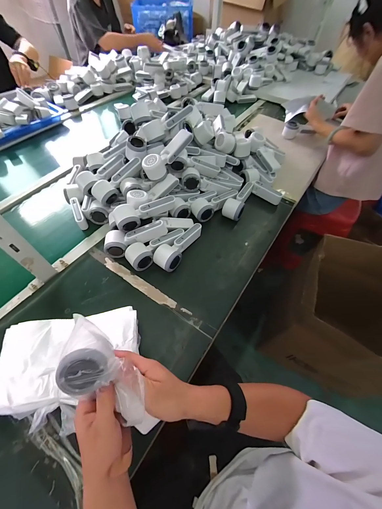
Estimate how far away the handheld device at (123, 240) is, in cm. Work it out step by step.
Edges: (104, 245), (167, 231)
Real span ~ 17.1 cm
Span in pixels = sqrt((167 - 104)**2 + (245 - 231)**2) = 65 px
Focal length ~ 220 px
Depth = focal length * real span / span in pixels = 220 * 17.1 / 65 = 57.9 cm
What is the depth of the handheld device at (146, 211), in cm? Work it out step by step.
Edges: (115, 224), (173, 196)
Real span ~ 17.3 cm
Span in pixels = sqrt((173 - 115)**2 + (224 - 196)**2) = 64 px
Depth = focal length * real span / span in pixels = 220 * 17.3 / 64 = 59.5 cm
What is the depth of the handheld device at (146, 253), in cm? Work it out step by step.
Edges: (125, 251), (183, 232)
Real span ~ 16.4 cm
Span in pixels = sqrt((183 - 125)**2 + (251 - 232)**2) = 61 px
Depth = focal length * real span / span in pixels = 220 * 16.4 / 61 = 59.1 cm
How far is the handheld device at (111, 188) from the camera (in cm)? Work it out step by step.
Edges: (97, 200), (139, 158)
Real span ~ 17.1 cm
Span in pixels = sqrt((139 - 97)**2 + (200 - 158)**2) = 59 px
Depth = focal length * real span / span in pixels = 220 * 17.1 / 59 = 63.8 cm
